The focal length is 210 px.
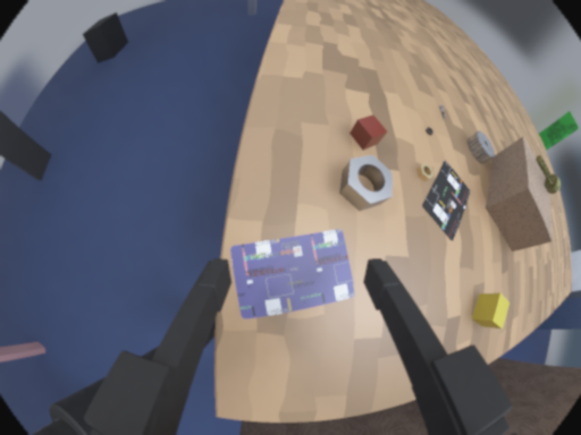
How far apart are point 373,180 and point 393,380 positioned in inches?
7.09

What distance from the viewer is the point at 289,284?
145 mm

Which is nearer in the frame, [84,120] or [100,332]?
[100,332]

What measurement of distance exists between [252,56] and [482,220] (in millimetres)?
2013

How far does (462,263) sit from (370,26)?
46.6 centimetres

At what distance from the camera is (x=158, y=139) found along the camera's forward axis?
115.3 centimetres

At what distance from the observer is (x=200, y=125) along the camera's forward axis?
3.975 ft

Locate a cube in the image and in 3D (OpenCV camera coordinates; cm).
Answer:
[368,131], at (6.8, -7.5, 16.5)

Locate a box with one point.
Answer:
[516,198]

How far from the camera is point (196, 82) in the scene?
132.5 cm

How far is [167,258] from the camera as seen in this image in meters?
0.974

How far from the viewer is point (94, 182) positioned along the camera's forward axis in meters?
1.018

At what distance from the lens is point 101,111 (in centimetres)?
117.7

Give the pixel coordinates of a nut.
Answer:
(376, 178)

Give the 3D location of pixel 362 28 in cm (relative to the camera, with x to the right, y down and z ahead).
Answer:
(14.1, -37.0, 27.9)

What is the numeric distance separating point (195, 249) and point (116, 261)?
0.542m

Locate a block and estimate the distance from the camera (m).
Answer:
[490,310], 0.132 m

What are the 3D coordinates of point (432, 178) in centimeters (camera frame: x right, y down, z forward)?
(15.3, -4.2, 18.9)

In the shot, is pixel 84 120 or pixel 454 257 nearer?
pixel 454 257

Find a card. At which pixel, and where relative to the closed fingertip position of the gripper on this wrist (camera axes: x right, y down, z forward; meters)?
[292,273], offset (-0.003, 0.011, 0.038)

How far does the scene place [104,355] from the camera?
0.739 metres

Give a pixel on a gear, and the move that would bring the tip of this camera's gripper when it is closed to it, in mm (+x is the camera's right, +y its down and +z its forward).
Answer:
(480, 147), offset (258, -126, 87)

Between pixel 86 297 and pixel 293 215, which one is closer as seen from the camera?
pixel 293 215
